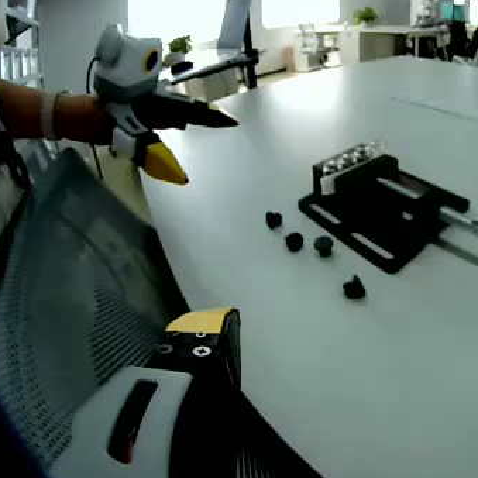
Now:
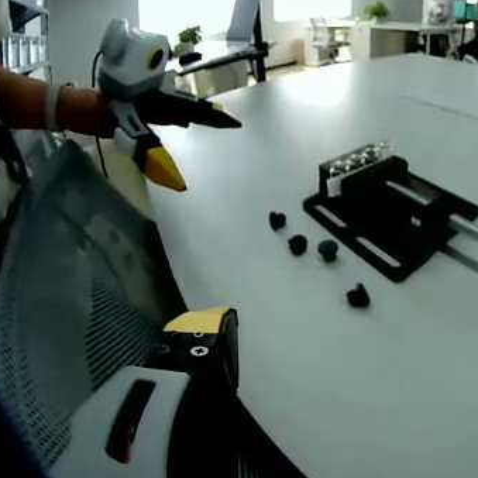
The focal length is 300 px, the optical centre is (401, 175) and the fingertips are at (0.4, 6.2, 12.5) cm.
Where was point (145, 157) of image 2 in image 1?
[145, 153]
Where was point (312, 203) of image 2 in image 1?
[307, 202]
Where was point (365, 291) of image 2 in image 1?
[360, 283]
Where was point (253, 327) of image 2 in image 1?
[255, 328]
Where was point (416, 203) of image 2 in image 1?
[407, 198]
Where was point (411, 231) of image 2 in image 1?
[402, 225]
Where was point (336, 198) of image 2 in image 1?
[329, 195]
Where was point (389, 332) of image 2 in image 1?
[386, 325]
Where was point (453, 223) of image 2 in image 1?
[443, 215]
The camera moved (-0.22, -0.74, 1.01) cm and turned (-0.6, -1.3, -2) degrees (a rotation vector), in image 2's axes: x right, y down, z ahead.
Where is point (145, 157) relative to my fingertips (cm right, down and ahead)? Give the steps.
Same point in image 1: (145, 153)
Lens distortion: too large to triangulate
Depth ≈ 15.0 cm
Right of the camera ≈ -17.6 cm
Down from the camera ≈ -1.3 cm
From the fingertips = (right, down, depth) − fingertips = (-17.6, -1.3, 15.0) − (0.4, 6.2, 12.5) = (-18.0, -7.5, 2.5) cm
Between the fingers? no
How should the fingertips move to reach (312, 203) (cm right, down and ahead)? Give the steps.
Same point in image 1: (307, 202)
Lens distortion: small
Corrected for the turn = (307, 202) rotated by (0.6, 1.3, 2) degrees = (314, 196)
Parallax in y = 196 − 203 = -7 px, too small to triangulate
Depth ≈ 32.9 cm
Right of the camera ≈ -10.1 cm
Down from the camera ≈ 3.2 cm
From the fingertips = (right, down, depth) − fingertips = (-10.1, 3.2, 32.9) − (0.4, 6.2, 12.5) = (-10.5, -3.0, 20.4) cm
Between the fingers? no
